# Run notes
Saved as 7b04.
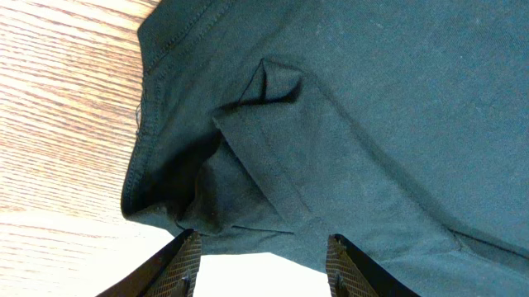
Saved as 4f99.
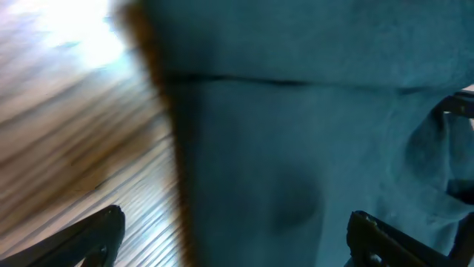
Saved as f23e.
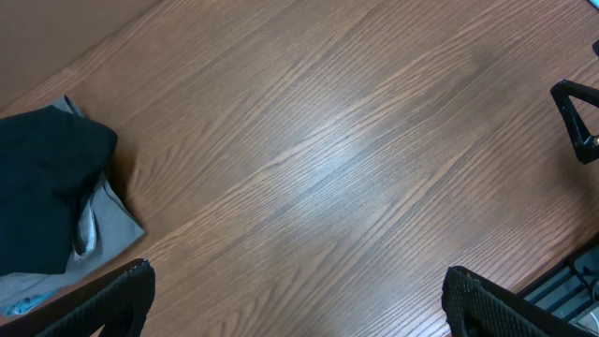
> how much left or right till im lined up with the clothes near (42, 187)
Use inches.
12.6 inches left
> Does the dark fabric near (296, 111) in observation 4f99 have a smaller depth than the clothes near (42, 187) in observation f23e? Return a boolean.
True
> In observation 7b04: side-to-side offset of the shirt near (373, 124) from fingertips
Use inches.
2.7 inches right
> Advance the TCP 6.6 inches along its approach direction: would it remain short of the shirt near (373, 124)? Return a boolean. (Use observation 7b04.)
False
